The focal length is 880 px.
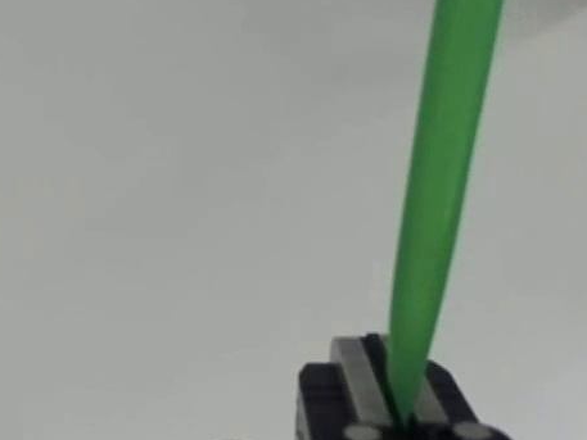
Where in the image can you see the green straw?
(464, 60)

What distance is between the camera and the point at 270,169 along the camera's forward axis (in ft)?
0.961

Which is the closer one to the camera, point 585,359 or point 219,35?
point 219,35

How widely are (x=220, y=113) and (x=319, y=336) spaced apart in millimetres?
86

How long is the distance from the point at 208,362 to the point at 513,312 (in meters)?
0.108

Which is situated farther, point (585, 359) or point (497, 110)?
point (585, 359)

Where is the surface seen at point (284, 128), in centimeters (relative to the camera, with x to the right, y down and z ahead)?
(-0.4, -2.9, 29.0)

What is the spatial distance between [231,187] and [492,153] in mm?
86

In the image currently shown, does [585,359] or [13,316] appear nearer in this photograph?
[13,316]

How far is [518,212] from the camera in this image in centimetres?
30.5

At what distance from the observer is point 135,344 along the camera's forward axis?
1.001 ft

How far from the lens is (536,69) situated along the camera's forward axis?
0.292 meters

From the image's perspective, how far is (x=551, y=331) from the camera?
1.047 feet

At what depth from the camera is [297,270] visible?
30.3cm

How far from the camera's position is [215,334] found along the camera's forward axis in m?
0.307

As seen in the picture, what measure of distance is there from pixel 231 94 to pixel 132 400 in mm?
115

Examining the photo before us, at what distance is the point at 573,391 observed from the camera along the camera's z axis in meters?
0.326

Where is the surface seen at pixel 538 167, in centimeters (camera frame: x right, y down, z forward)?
(7.9, -1.7, 30.2)
